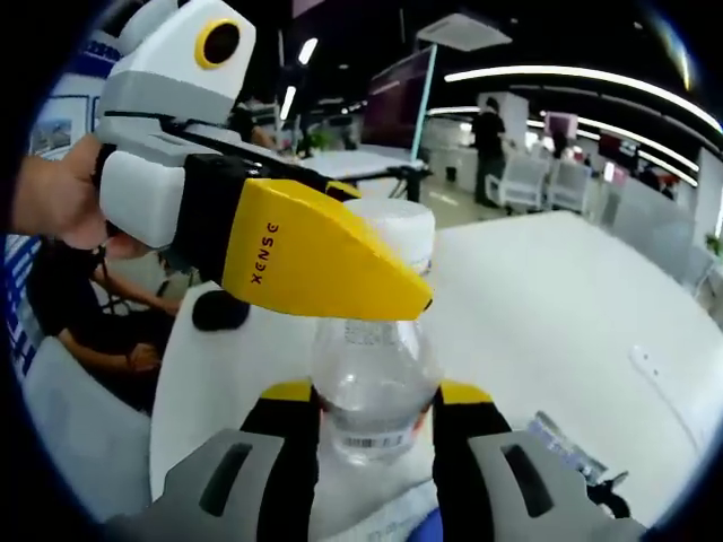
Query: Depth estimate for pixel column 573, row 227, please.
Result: Pixel column 573, row 227 sits about 53.8 cm away.
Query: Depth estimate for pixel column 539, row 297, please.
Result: Pixel column 539, row 297 sits about 29.2 cm away.
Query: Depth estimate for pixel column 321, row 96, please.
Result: Pixel column 321, row 96 sits about 365.8 cm away.
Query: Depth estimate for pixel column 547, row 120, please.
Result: Pixel column 547, row 120 sits about 204.4 cm away.
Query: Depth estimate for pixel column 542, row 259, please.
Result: Pixel column 542, row 259 sits about 38.4 cm away.
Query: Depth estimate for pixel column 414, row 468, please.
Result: Pixel column 414, row 468 sits about 13.6 cm away.
